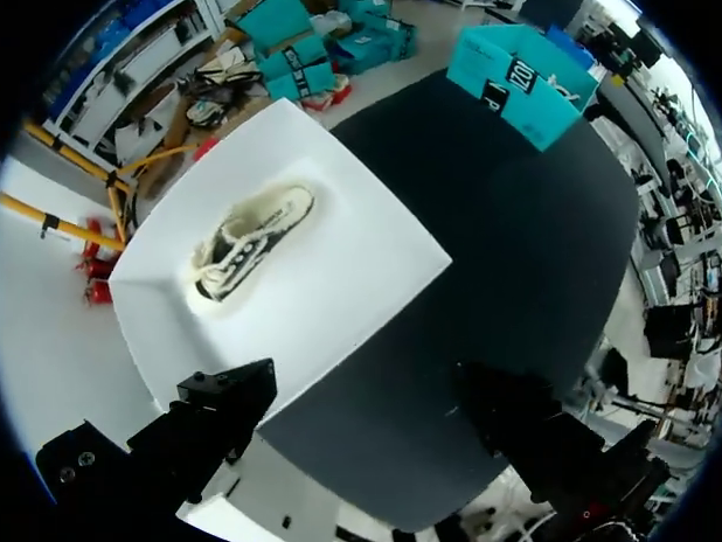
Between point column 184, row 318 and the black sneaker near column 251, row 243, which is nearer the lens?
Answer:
Looks like the black sneaker near column 251, row 243.
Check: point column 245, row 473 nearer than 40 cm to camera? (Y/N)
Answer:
N
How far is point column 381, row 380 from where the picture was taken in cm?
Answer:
Looks like 33.4 cm.
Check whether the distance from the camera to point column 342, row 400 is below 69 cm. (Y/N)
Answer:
Y
